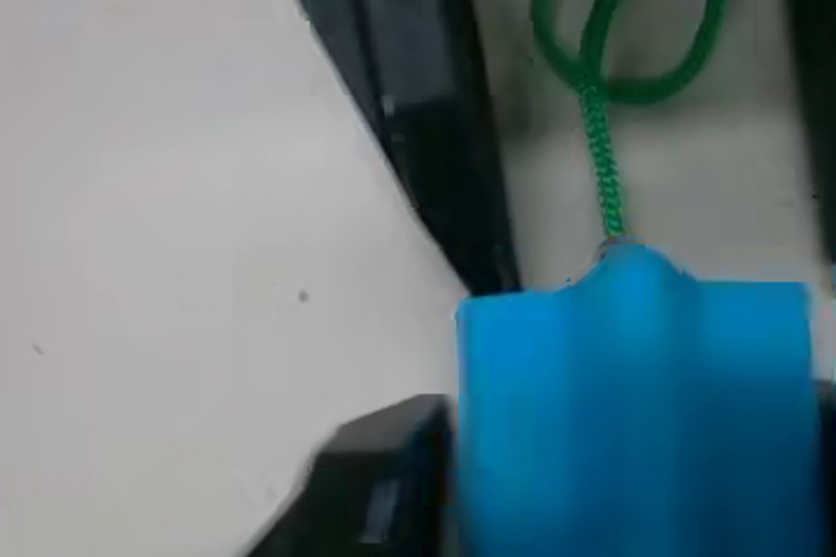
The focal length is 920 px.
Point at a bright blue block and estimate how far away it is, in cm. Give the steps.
Position in the image: (643, 462)
Edge pixels: (459, 434), (819, 418)
Size in the image = sqrt((819 - 459)**2 + (434 - 418)**2) = 360 px
Actual size ~ 3.3 cm
Depth = focal length * actual size / size in the image = 920 * 3.3 / 360 = 8.4 cm
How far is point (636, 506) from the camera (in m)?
0.080
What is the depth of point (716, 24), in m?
0.114
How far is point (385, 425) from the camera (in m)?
0.091
